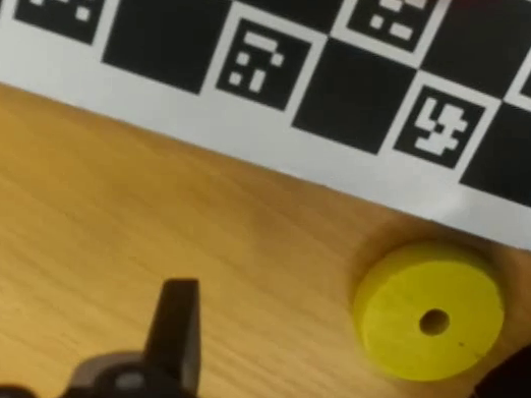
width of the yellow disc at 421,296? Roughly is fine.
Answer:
Roughly 4 cm.
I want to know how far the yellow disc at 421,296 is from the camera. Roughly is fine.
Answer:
Roughly 18 cm.
